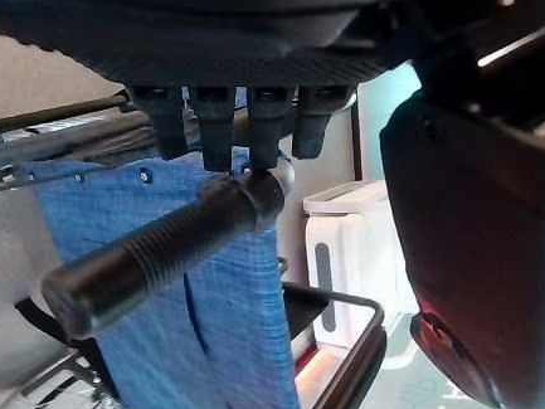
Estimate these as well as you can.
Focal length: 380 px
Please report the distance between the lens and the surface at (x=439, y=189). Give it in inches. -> 2.7
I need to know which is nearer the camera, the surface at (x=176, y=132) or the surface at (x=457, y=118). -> surface at (x=457, y=118)
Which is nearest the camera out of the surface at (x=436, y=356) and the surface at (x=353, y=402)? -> surface at (x=436, y=356)
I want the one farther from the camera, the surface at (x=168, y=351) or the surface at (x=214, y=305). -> surface at (x=168, y=351)
